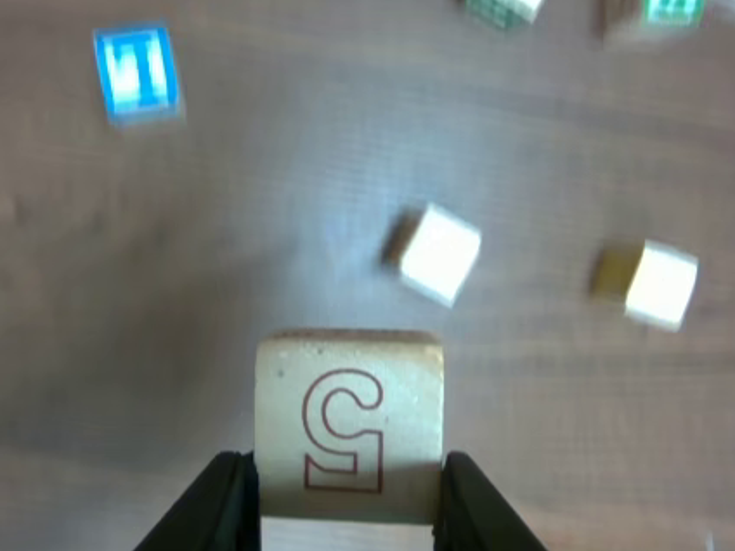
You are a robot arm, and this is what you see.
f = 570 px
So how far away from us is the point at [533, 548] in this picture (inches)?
Depth: 2.5 inches.
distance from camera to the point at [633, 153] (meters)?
Approximately 0.315 meters.
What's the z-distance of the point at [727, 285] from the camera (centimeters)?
Roughly 32.9 centimeters from the viewpoint.
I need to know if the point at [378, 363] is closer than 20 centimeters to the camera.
yes
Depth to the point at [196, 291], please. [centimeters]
27.0 centimeters or so.
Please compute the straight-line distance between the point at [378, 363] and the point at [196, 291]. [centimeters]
approx 19.9 centimeters
